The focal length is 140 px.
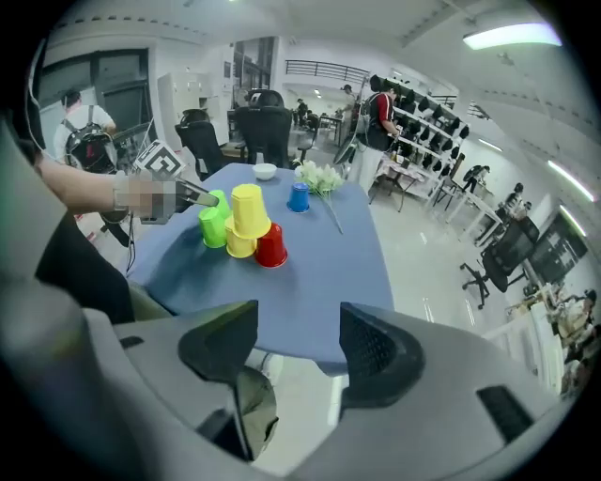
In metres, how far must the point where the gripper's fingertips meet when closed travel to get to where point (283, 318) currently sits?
0.16

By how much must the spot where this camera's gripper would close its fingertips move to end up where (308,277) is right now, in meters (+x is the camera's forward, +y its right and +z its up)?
(0.185, 0.024, -0.037)

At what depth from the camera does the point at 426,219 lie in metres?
2.02

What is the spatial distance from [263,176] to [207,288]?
461 mm

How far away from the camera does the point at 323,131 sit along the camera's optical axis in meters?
3.52

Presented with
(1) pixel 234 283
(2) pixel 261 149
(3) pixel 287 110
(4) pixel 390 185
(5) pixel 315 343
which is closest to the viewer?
(5) pixel 315 343

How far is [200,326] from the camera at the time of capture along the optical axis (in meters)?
0.05

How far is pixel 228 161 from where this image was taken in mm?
1364

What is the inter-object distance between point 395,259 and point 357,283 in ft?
4.58

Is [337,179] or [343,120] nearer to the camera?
[337,179]

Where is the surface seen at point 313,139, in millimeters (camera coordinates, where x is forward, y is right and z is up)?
(3590, 364, 2734)

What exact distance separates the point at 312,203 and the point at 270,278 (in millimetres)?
303

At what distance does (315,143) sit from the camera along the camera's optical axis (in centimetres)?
363.6

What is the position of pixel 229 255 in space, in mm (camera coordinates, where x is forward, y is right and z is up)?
(306, -164, -46)

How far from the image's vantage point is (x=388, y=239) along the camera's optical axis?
154.8 centimetres

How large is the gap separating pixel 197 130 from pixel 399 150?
280.6cm

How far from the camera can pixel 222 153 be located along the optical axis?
3.841 ft

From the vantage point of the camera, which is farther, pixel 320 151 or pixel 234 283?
pixel 320 151

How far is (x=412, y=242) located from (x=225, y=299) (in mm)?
2071

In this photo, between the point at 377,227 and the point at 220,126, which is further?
the point at 220,126

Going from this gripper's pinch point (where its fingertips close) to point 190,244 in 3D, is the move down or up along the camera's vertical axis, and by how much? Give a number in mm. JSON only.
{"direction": "up", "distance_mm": 29}

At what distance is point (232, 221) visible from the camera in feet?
0.89

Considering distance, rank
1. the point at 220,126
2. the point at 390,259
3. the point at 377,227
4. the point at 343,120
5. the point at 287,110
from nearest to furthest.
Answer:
1. the point at 287,110
2. the point at 390,259
3. the point at 377,227
4. the point at 220,126
5. the point at 343,120

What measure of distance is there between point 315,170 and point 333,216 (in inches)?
7.67

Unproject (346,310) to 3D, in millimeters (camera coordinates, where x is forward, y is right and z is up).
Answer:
(80, 29, -47)

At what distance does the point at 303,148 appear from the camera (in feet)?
3.95

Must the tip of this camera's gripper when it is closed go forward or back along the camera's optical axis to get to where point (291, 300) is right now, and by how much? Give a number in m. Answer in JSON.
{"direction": "forward", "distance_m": 0.148}
